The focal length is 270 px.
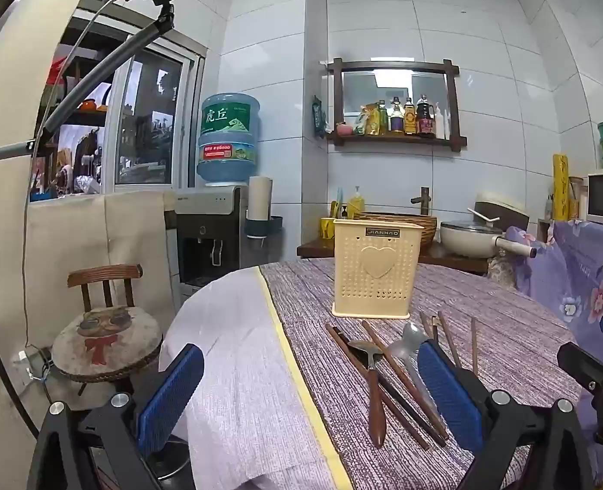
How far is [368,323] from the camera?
1.302 feet

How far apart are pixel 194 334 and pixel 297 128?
3.294ft

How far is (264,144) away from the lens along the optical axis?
1169mm

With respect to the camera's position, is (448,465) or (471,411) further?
(448,465)

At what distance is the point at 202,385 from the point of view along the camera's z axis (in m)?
0.238

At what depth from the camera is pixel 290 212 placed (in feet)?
3.854

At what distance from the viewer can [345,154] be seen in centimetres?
144.0

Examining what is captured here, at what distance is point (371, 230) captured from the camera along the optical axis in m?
0.390

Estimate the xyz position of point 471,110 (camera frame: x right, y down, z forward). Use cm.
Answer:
(94.5, -78.8, 113.5)

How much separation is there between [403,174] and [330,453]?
1411 mm

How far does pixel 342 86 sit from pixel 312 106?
38.9 centimetres

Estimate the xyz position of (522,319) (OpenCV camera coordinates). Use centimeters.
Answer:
(42.3, 13.3, 36.1)

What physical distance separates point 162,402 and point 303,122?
120.9 centimetres

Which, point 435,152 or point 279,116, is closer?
point 279,116

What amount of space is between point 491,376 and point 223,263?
961mm

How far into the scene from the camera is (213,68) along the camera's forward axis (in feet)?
3.813

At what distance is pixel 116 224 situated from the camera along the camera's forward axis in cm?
79.3

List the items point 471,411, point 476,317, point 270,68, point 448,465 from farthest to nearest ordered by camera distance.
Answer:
1. point 270,68
2. point 476,317
3. point 448,465
4. point 471,411

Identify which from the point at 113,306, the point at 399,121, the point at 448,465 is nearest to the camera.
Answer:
the point at 448,465

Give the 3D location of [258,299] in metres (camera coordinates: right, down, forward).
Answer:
(-0.081, 0.103, 0.493)

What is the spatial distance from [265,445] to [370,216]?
3.208ft

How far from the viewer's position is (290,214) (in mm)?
1176
